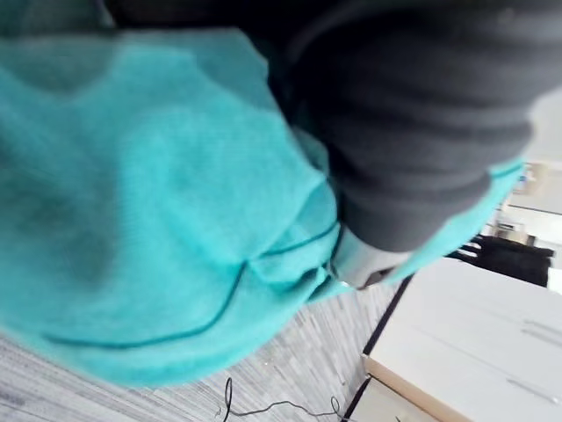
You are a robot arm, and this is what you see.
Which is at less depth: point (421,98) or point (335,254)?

Point (421,98).

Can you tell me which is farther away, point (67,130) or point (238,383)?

Point (238,383).

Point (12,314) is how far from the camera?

5.4cm.

